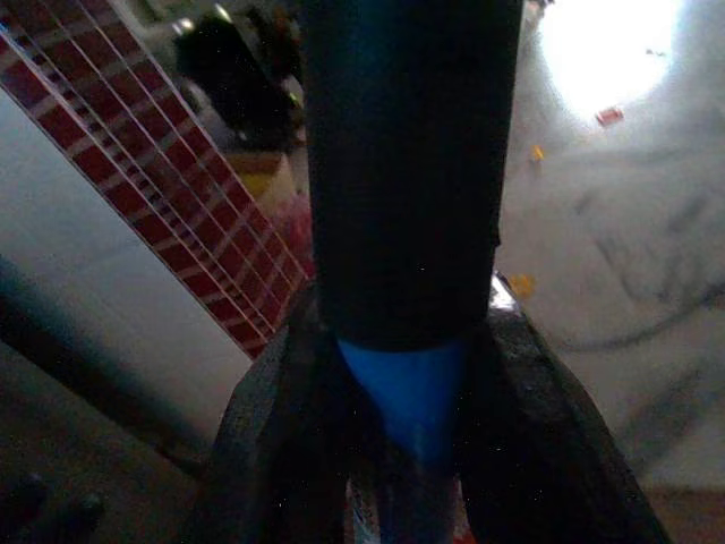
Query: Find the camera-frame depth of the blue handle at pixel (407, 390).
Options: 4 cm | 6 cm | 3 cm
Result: 6 cm
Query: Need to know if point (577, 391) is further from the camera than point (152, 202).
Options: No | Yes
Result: No
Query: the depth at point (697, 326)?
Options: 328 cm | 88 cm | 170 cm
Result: 88 cm
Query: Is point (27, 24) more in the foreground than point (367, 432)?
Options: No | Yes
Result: No
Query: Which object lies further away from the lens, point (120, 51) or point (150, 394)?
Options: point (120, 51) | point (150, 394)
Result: point (150, 394)
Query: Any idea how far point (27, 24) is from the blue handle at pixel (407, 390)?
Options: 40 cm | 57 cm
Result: 57 cm
